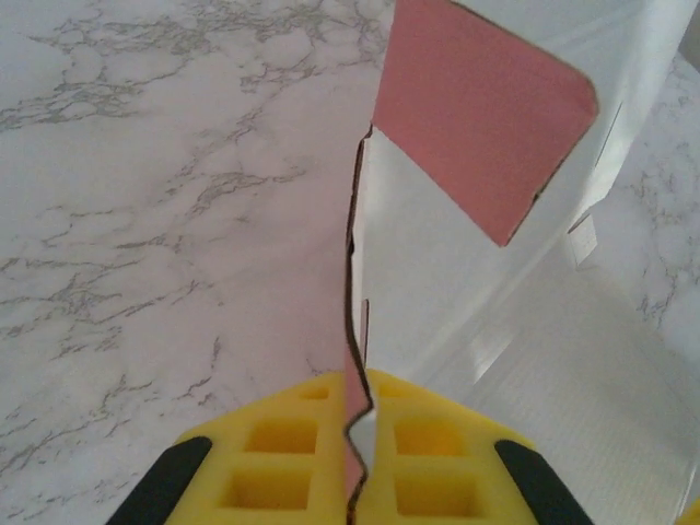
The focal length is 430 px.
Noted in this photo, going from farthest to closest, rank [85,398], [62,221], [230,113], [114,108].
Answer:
[230,113] > [114,108] > [62,221] > [85,398]

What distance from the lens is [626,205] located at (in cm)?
32.3

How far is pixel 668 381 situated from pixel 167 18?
1.243 ft

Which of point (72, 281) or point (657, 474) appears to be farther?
point (657, 474)

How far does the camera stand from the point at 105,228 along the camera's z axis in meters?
0.191

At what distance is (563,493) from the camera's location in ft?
0.171

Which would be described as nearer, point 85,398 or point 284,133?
point 85,398

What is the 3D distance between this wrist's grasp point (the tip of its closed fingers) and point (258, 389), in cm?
10.5

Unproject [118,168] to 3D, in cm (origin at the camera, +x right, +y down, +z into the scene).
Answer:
(-11.0, -4.4, 20.3)

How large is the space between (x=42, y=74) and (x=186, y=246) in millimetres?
112

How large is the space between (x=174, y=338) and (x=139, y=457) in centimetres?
4.8

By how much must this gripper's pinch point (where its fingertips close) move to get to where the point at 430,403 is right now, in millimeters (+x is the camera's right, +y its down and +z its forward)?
(13, -5, -20)

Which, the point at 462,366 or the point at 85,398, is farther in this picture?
the point at 462,366

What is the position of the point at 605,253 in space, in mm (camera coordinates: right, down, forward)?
(179, -5, 296)

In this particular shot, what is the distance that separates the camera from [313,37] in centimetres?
27.6

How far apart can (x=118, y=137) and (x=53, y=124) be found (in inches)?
1.11

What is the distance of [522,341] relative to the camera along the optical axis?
0.796ft

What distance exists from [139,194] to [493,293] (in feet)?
0.633

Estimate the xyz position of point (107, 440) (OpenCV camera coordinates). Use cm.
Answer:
(-9.3, 6.9, 16.4)

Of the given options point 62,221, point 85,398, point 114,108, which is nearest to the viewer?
point 85,398

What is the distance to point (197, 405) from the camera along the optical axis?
0.179 m

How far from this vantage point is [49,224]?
0.603 ft

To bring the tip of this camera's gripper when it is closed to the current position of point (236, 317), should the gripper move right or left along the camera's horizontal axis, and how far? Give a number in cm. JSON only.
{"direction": "left", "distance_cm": 5.2}

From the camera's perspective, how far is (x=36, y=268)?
176mm

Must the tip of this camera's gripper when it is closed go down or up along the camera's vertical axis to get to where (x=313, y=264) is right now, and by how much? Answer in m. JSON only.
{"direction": "up", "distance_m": 0.028}

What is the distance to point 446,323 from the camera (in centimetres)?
22.4

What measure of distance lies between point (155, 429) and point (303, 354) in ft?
0.223
